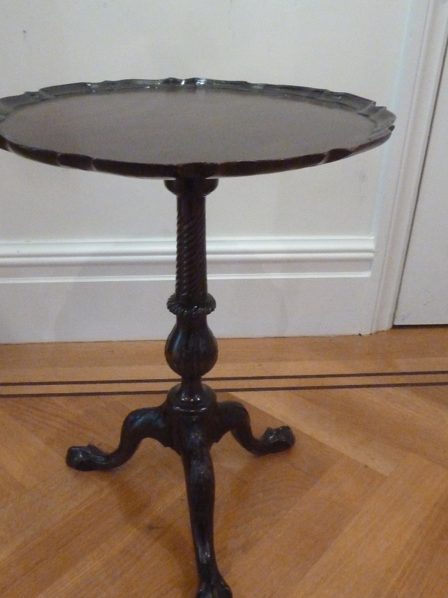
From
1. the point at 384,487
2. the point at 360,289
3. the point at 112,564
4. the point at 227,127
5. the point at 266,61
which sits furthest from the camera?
the point at 360,289

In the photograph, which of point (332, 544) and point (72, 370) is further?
point (72, 370)

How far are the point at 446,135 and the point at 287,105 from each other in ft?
2.32

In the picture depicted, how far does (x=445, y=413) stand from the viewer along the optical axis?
137 centimetres

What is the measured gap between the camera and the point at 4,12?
127 centimetres

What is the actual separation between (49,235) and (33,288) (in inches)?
6.0

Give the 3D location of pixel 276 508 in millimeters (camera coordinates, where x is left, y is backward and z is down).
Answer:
(-100, -1088, 399)

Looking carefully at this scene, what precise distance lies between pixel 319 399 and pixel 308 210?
1.60ft

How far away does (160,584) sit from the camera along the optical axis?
36.8 inches

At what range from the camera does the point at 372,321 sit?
167 centimetres

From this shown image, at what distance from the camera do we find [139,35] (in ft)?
4.29

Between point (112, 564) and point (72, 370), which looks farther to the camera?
point (72, 370)

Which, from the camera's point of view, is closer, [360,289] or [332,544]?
[332,544]

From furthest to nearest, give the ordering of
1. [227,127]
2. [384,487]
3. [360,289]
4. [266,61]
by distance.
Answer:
[360,289] → [266,61] → [384,487] → [227,127]

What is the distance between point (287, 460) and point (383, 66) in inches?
36.5

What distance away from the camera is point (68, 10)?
128 cm

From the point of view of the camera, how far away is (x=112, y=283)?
5.06 ft

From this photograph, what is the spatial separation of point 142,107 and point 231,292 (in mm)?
733

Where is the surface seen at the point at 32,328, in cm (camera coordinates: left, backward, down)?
(53, -159, 8)

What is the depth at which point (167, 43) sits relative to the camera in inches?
51.9

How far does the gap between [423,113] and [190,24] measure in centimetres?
59

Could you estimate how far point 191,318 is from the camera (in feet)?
3.15

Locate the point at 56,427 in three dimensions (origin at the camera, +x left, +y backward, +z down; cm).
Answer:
(38, -128, 29)
